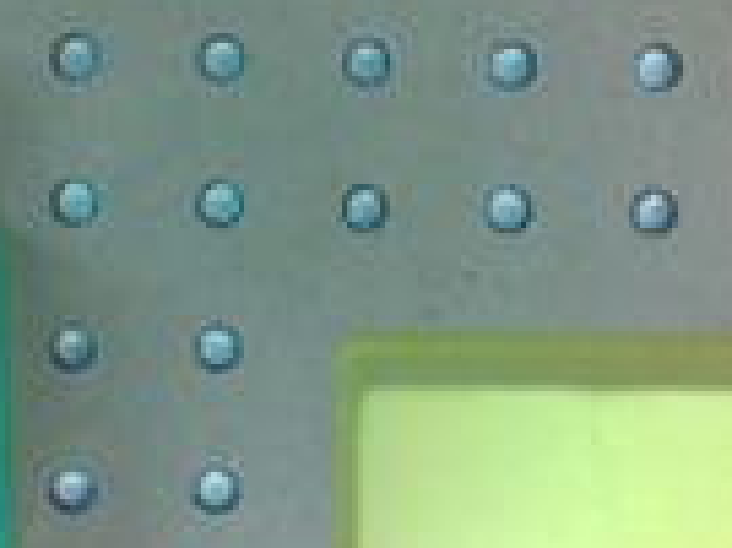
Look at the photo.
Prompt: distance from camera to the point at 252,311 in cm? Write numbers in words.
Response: twenty-nine centimetres

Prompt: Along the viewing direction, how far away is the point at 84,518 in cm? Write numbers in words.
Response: twenty-nine centimetres

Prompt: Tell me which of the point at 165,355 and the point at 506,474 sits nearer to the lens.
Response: the point at 506,474

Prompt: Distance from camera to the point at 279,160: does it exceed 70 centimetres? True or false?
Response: false

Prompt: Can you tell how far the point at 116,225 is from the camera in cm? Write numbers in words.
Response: twenty-nine centimetres

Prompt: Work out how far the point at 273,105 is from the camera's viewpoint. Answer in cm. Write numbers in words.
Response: twenty-nine centimetres

